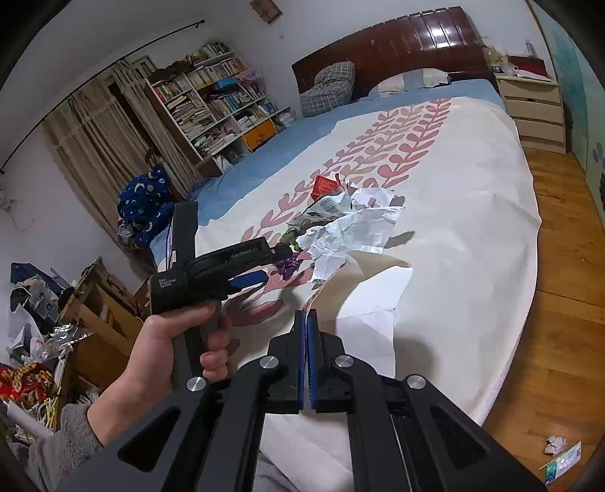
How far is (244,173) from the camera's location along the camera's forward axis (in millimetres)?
1227

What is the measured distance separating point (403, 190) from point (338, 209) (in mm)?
156

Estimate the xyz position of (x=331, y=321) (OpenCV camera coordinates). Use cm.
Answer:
(1.8, 3.9, 14.5)

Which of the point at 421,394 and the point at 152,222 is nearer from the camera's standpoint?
the point at 421,394

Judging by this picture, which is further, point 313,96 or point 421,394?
point 313,96

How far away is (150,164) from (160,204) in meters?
0.694

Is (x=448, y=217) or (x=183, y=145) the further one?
(x=183, y=145)

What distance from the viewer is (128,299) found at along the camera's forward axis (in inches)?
79.38

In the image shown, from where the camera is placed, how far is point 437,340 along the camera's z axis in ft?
0.558

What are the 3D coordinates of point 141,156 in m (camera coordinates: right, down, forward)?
(-1.680, -1.072, 1.827)

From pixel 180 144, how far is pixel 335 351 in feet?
8.664

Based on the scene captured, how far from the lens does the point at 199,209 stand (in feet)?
3.767

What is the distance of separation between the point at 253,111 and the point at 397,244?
9.240ft

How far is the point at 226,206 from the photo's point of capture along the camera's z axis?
88.9 cm

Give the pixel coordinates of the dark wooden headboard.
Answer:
(397, 36)

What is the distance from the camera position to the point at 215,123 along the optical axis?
2.071 meters

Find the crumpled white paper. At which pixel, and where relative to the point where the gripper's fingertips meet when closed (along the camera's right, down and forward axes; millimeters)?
(351,235), offset (54, -64, 134)

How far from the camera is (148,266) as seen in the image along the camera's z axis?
217.3cm

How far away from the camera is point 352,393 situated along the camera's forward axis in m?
0.067
